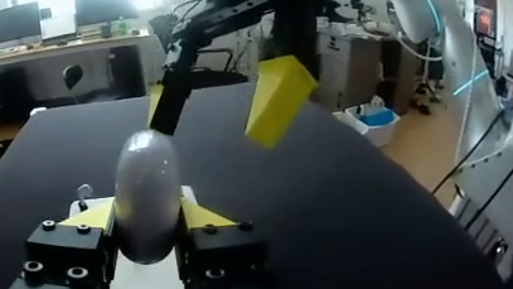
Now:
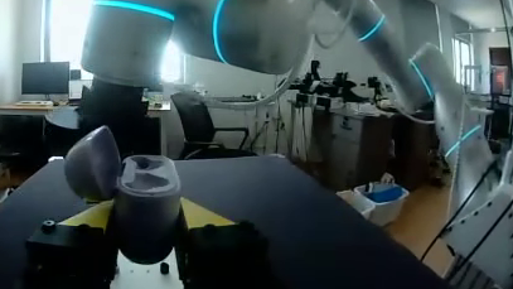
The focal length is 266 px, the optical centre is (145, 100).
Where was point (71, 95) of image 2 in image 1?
[44, 35]
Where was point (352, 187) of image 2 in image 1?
[343, 108]
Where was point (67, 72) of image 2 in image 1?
[37, 12]
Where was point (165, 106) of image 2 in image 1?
[143, 32]
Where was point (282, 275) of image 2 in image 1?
[322, 231]
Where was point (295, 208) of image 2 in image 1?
[314, 145]
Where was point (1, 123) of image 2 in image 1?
out of view
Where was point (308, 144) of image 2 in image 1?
hidden
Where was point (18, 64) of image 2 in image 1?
out of view
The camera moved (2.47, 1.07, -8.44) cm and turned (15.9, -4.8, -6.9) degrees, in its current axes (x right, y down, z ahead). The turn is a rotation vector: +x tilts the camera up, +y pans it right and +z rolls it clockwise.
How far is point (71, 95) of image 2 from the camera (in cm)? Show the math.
Match in image 1: (44, 35)
Lens distortion: too large to triangulate
Depth by eye ~ 260.7 cm
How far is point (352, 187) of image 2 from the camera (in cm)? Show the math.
Match in image 1: (343, 108)
Lens distortion: too large to triangulate
Depth by eye ~ 131.7 cm
